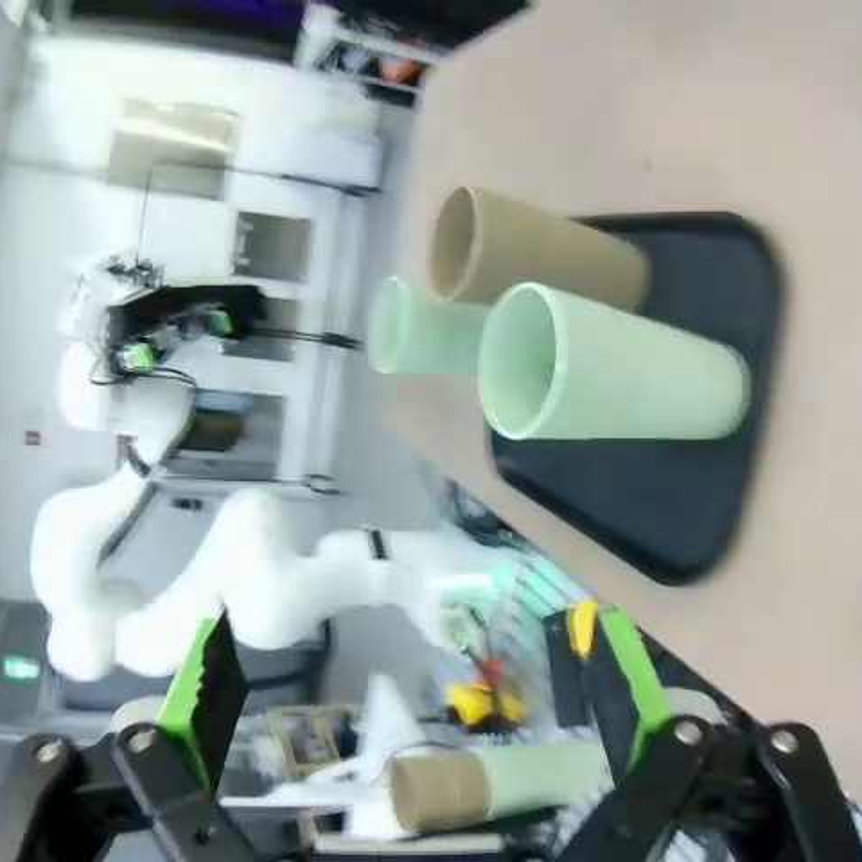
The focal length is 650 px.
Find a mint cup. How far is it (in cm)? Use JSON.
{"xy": [570, 367], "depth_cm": 32.0}
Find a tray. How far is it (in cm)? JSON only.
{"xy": [658, 501], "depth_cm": 45.9}
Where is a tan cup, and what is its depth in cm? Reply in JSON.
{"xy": [494, 243], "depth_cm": 41.6}
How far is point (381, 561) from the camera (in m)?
0.916
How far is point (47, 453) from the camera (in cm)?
382.7
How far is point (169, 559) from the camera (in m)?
4.170
